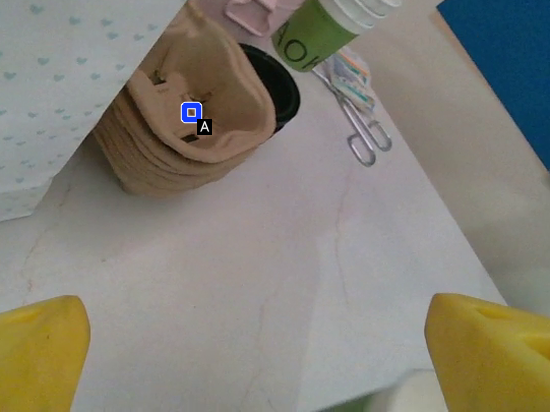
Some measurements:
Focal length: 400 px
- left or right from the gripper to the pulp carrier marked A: left
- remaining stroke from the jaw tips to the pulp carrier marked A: 7.9 inches
